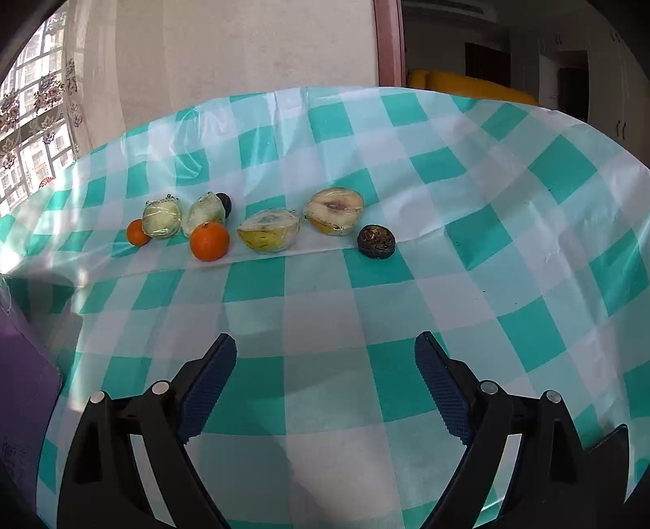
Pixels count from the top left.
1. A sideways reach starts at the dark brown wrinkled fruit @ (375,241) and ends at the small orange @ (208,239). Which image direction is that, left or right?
left
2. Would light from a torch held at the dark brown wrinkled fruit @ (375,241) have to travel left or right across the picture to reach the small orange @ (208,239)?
left
